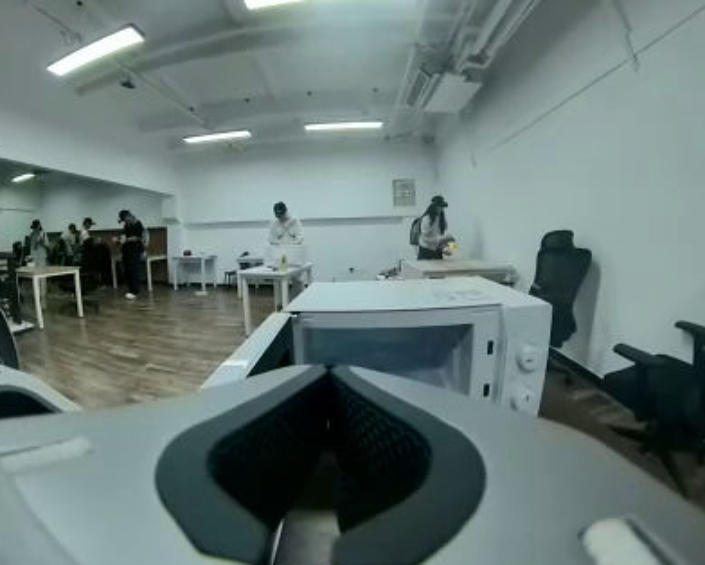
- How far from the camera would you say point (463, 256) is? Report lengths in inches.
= 164.1
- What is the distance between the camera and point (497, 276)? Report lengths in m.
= 2.657
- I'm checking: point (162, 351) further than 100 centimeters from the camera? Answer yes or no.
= yes
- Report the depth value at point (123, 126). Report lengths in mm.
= 3420
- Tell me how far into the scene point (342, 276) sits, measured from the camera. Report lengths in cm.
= 561.1
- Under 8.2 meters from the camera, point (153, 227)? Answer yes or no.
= yes
